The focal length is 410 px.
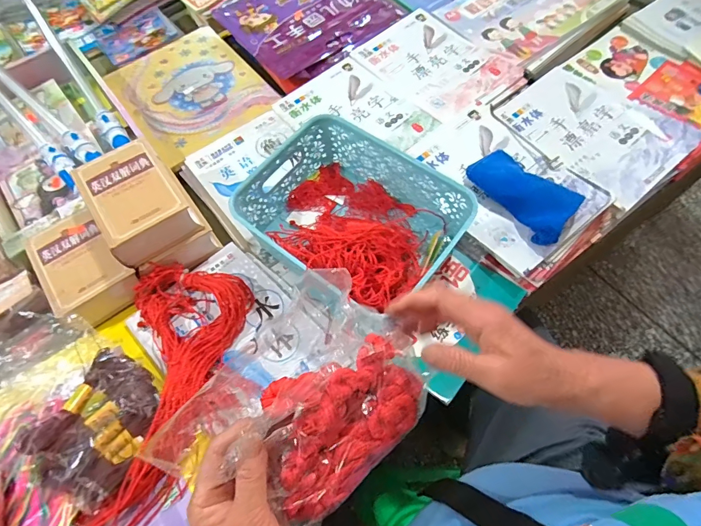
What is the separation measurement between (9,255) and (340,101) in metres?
0.567

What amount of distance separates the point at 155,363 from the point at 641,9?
103.7cm

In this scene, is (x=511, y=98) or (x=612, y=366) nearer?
(x=612, y=366)

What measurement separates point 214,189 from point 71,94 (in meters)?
0.406

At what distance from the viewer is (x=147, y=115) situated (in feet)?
2.431

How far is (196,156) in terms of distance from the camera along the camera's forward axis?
0.692 metres

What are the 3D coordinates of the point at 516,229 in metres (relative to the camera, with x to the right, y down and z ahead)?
(0.225, -0.046, 0.556)

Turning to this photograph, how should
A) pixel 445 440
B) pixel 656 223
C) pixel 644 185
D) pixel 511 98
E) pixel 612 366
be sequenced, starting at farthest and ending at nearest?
pixel 656 223 > pixel 445 440 > pixel 511 98 > pixel 644 185 > pixel 612 366

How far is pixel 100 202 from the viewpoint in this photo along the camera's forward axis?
1.679 feet

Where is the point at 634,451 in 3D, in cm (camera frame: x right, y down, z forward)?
(21.9, 14.6, 32.0)

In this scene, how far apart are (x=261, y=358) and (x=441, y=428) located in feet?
2.124

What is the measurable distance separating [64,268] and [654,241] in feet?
4.649

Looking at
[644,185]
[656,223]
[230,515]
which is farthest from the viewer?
[656,223]

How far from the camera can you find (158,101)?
0.758m

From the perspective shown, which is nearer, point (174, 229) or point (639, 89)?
point (174, 229)

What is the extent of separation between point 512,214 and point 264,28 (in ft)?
2.022

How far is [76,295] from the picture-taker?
0.516m

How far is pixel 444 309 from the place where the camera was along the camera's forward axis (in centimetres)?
33.0

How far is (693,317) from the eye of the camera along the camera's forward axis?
1.096 m

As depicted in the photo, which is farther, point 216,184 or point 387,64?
point 387,64

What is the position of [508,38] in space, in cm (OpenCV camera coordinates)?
(28.9, -41.1, 75.5)

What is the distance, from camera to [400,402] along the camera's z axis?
0.341 metres

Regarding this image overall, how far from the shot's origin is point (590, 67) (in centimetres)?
74.5
